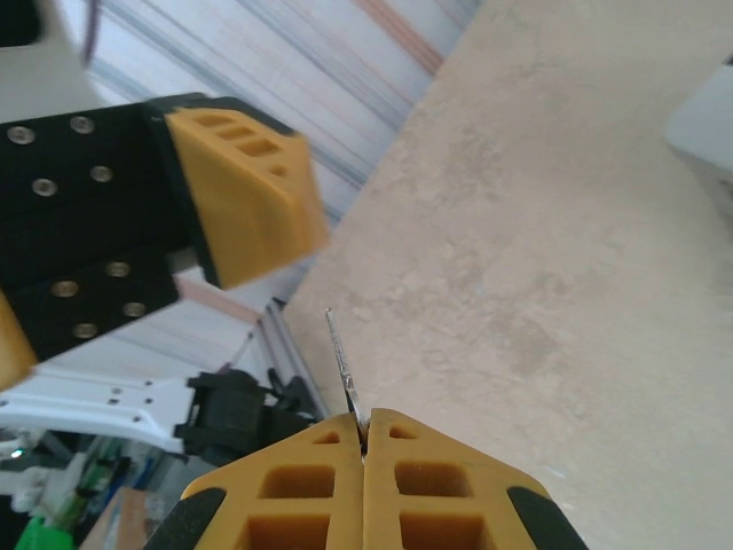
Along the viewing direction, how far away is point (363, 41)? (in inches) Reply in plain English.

That's 27.0 in.

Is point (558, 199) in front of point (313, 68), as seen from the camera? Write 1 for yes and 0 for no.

1

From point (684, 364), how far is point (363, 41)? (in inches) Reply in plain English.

Roughly 24.2 in in a straight line.

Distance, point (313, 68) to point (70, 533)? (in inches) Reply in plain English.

Estimated: 48.2 in.

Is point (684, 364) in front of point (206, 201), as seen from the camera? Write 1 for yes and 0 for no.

0

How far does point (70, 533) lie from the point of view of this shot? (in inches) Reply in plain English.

Somewhere near 43.4 in.

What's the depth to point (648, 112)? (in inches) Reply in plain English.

Approximately 14.3 in.

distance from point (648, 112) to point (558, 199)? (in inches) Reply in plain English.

Around 3.7 in.

